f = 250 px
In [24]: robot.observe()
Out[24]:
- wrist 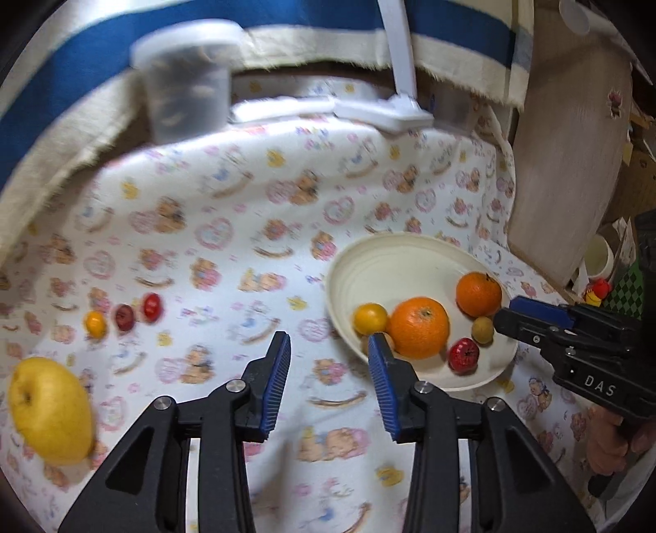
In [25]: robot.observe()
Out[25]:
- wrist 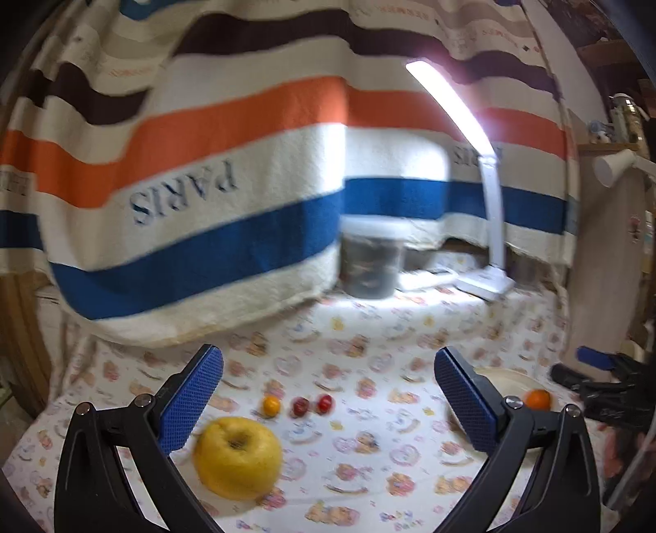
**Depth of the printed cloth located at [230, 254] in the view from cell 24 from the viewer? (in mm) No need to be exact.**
Approx. 242 mm

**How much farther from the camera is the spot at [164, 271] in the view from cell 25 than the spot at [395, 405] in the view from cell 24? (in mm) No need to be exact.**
161 mm

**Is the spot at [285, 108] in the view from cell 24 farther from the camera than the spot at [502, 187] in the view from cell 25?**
No

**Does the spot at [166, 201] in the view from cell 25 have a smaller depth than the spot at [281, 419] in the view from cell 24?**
No

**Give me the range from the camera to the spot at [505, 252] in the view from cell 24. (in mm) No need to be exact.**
Approx. 362 mm

